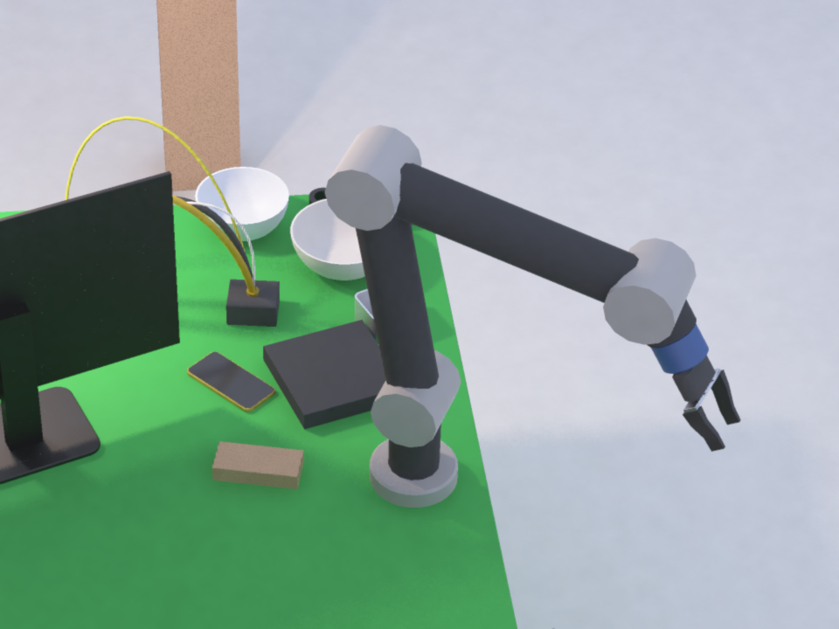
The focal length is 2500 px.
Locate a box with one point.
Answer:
(258, 465)

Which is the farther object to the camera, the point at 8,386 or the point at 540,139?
the point at 540,139

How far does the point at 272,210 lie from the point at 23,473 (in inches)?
29.68

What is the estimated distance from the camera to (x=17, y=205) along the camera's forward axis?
5598mm

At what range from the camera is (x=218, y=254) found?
14.216 ft

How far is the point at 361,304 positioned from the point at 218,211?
1.281 feet

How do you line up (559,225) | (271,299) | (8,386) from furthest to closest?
(271,299), (8,386), (559,225)

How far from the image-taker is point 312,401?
4.007 meters

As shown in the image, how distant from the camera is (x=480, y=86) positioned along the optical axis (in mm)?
5993

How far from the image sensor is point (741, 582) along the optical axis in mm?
4775

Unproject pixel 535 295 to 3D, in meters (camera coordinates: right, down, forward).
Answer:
(0.250, -0.041, 5.405)

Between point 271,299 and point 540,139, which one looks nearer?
point 271,299

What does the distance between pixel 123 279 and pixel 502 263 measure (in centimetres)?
174.7

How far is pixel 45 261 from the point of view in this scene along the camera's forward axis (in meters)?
3.767

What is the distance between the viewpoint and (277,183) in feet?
14.402

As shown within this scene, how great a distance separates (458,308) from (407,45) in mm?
994

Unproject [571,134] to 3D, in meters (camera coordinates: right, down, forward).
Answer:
(0.355, -0.421, 5.852)

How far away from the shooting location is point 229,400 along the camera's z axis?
13.267 feet
